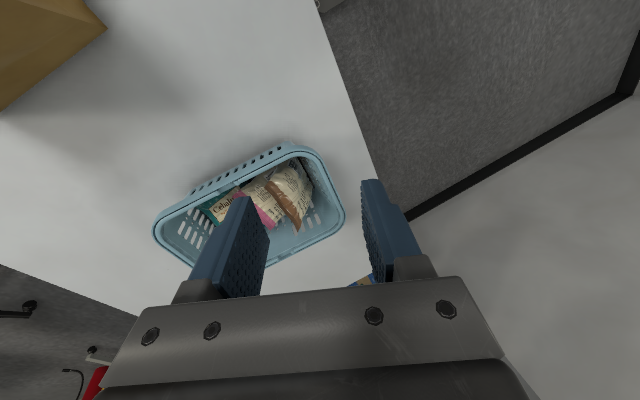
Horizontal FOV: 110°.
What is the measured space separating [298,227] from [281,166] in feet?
0.36

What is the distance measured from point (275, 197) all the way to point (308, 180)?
10.4cm

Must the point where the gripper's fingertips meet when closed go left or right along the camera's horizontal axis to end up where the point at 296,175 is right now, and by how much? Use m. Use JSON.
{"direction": "left", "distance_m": 0.034}

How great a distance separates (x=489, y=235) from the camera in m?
1.38

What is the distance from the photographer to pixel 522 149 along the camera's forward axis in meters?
1.66

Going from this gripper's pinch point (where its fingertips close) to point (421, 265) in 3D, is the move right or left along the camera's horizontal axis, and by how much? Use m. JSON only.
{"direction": "right", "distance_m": 0.038}

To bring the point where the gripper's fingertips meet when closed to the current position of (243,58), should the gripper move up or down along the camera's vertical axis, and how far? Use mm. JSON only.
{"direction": "up", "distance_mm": 217}

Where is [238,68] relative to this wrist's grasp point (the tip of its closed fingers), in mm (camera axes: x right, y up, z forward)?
(-117, 206, 207)

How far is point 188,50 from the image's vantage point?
31.2 centimetres

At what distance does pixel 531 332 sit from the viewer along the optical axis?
40.44 inches

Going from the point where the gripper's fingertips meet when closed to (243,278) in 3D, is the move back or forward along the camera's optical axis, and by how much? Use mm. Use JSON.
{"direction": "back", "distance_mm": 32}

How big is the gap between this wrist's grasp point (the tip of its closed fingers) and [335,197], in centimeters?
24.5

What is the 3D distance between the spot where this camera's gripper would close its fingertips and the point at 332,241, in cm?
49.3

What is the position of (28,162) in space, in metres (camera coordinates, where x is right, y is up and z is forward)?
(-0.434, 0.056, 0.335)

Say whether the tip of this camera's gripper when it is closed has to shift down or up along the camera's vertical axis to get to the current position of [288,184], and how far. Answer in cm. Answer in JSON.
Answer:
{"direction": "up", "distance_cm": 3.3}

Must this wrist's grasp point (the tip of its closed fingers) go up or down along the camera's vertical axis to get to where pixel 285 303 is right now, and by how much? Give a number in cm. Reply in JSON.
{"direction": "down", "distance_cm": 2.1}

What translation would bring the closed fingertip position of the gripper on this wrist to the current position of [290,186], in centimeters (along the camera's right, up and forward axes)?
(-4.3, 3.0, 23.6)

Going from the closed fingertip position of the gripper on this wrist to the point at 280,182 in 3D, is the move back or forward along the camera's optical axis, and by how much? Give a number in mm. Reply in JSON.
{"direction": "forward", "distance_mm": 222}

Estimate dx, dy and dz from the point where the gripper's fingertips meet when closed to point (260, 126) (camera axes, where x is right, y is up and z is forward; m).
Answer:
(-0.099, 0.136, 0.263)

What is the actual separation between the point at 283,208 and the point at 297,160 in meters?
0.10
